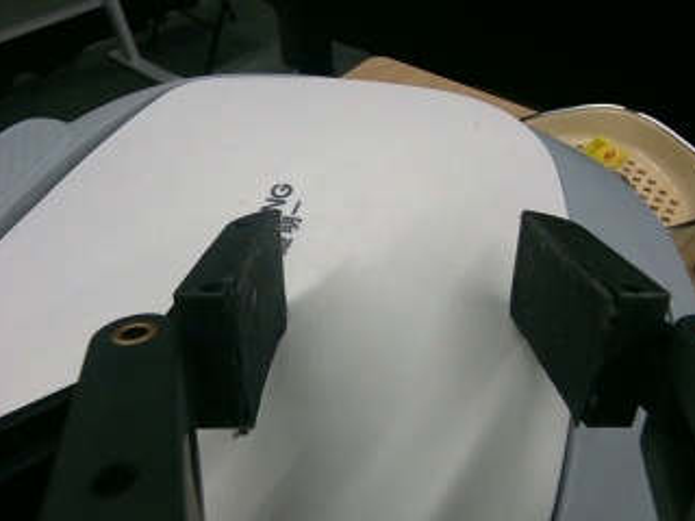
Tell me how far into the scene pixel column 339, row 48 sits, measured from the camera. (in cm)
Roughly 186.7 cm
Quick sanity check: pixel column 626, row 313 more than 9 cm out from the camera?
No
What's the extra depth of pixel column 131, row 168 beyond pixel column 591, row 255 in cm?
Roughly 8.2 cm
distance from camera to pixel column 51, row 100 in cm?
Roughly 186.8 cm
